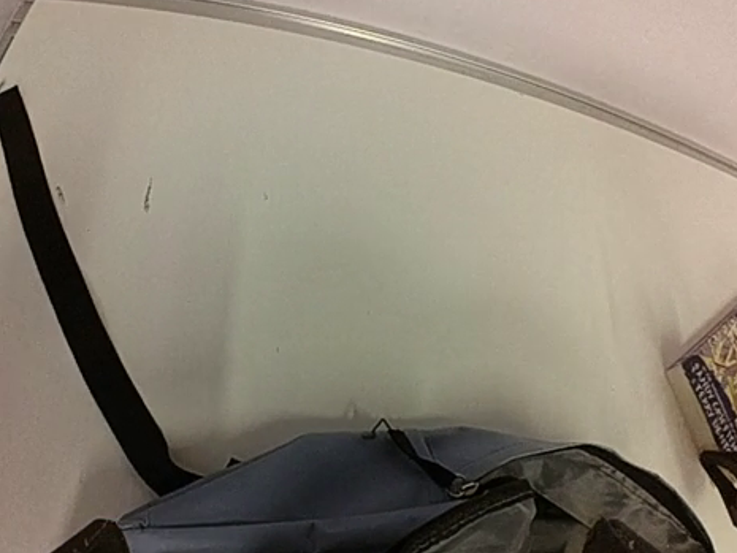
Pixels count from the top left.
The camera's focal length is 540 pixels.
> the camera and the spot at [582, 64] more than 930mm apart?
No.
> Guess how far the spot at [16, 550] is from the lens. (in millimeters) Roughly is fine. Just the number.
238
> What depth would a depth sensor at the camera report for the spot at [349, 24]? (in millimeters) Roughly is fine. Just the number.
486
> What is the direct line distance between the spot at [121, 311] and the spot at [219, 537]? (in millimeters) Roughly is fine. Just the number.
156
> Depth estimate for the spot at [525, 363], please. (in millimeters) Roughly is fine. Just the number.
391
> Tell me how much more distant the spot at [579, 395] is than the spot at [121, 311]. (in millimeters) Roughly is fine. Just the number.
84
